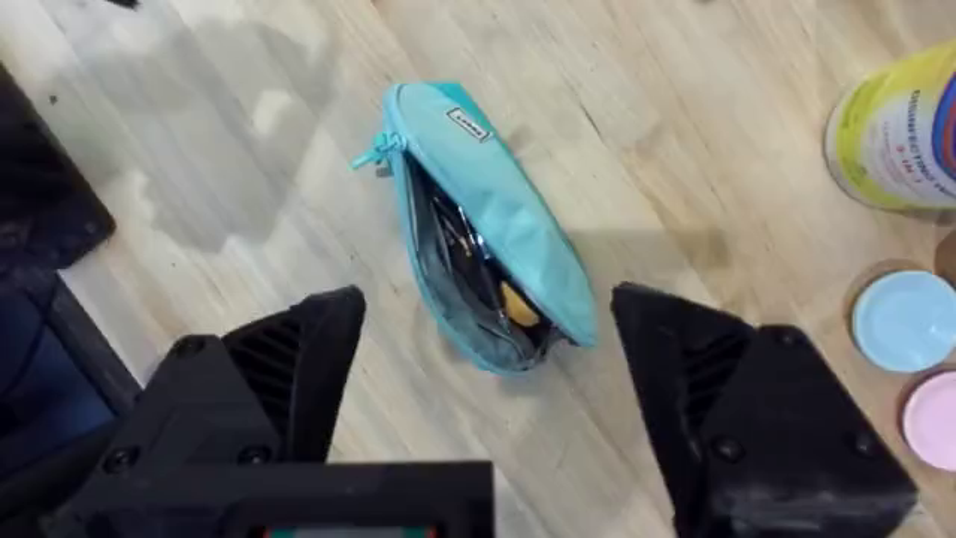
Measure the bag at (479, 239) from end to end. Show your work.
Physical size ≈ 23.0 cm
Edges: (396, 84), (544, 359)
Size in the image = √((544 - 396)² + (359 - 84)²) = 312 px
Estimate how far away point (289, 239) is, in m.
0.461
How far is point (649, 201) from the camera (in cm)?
43.8
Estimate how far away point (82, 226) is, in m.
0.462
